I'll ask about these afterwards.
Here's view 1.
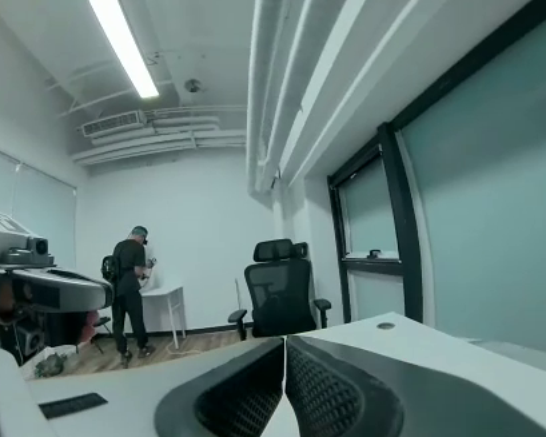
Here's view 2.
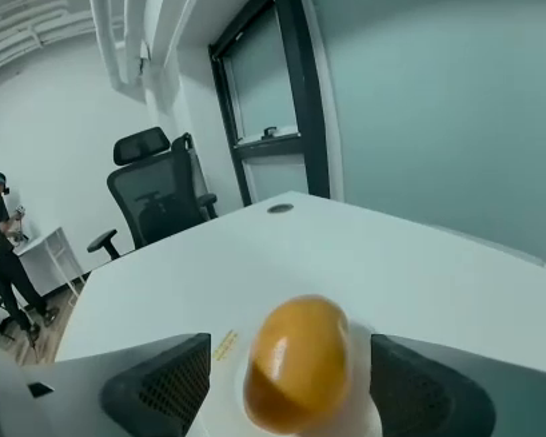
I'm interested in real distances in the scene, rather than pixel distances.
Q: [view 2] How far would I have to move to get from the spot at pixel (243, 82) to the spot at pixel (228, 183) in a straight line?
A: Approx. 0.82 metres.
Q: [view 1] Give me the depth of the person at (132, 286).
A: Approx. 2.15 metres.
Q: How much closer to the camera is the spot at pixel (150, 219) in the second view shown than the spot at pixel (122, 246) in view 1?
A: 1.15 metres.
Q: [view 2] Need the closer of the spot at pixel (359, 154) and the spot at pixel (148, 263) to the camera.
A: The spot at pixel (148, 263).
